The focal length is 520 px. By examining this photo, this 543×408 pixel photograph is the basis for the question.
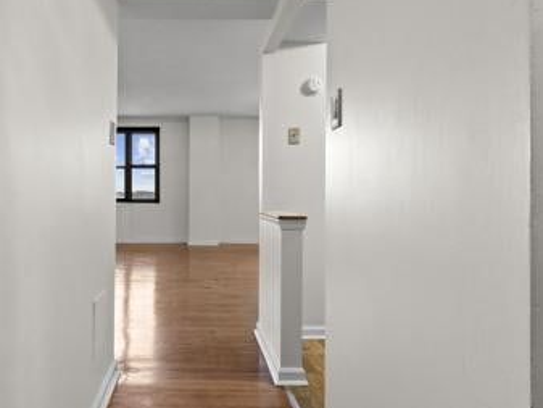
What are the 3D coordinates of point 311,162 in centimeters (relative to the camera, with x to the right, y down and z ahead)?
(29, -32, 400)

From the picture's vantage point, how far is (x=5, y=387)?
1216mm

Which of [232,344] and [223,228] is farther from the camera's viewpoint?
[223,228]

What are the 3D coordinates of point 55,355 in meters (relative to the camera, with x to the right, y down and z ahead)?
(-0.73, 0.51, 1.66)

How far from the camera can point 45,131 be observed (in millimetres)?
1537

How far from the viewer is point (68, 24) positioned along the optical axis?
180 cm

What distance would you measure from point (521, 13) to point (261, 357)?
119 inches

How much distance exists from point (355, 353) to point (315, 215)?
2.43 meters

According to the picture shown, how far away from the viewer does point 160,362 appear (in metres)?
3.28

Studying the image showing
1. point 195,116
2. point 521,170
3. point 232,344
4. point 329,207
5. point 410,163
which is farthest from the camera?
point 195,116

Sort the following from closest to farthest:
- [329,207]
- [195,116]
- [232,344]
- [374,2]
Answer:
[374,2] < [329,207] < [232,344] < [195,116]

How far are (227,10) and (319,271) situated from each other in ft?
6.56

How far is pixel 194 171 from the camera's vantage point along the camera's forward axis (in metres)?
10.3

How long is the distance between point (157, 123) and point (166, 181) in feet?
4.02

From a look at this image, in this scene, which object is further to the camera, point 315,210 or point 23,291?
point 315,210

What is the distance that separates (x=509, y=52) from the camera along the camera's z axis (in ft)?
2.67

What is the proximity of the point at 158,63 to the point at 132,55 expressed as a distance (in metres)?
0.45

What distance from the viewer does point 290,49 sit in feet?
13.1

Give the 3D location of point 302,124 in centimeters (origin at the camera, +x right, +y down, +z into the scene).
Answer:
(22, -60, 400)

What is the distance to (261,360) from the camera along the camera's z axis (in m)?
3.43

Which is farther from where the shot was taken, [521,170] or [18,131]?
[18,131]

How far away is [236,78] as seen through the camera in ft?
22.2

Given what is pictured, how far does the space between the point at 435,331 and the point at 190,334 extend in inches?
122
